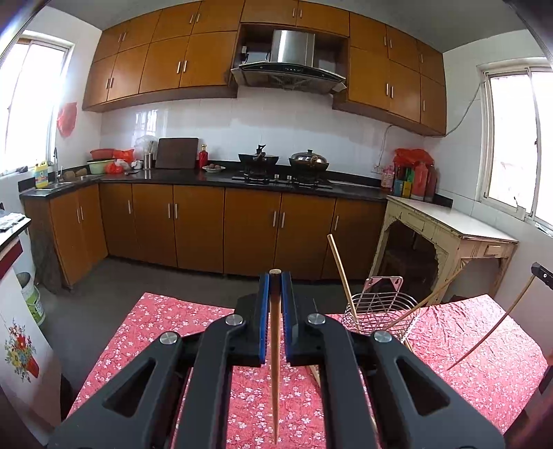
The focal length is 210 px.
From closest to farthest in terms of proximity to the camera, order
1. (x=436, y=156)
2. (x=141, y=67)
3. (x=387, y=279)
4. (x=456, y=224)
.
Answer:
(x=387, y=279), (x=456, y=224), (x=141, y=67), (x=436, y=156)

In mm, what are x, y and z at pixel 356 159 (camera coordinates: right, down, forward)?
(774, -618, 1874)

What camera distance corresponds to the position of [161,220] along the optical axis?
1.408 meters

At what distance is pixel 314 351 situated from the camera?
0.203 feet

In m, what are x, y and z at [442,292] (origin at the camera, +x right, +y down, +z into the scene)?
(0.797, 0.325, 0.753)

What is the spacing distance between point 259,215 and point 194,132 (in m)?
1.074

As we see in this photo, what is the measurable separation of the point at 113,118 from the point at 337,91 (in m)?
2.314

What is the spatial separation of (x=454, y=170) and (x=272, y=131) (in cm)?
173.4

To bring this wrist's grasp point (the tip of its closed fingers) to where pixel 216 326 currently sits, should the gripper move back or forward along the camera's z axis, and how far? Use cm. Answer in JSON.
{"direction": "back", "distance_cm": 6.0}

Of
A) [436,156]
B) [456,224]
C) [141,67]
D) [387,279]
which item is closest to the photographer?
[387,279]

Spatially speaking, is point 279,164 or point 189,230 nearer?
point 189,230

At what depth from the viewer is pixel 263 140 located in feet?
5.896

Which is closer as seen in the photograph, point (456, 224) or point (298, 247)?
point (456, 224)

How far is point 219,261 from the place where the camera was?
1.541 meters

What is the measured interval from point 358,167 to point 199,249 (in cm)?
159.1

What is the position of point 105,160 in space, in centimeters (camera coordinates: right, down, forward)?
(-161.0, -60.2, 147.6)

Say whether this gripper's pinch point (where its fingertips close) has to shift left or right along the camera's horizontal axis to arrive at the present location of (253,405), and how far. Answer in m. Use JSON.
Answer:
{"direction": "left", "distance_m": 0.034}

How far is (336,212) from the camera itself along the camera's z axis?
1442 mm

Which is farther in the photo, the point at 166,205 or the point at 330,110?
the point at 330,110

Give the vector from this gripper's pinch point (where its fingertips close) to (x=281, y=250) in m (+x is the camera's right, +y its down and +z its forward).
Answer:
(0.038, 0.151, 1.392)

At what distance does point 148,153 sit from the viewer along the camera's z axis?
1.695 m

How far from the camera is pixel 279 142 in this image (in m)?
1.808

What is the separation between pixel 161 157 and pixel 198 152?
0.364m

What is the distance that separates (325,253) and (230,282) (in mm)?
752

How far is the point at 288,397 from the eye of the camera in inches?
10.20

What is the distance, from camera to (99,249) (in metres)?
1.363

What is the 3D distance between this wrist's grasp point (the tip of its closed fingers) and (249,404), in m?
0.268
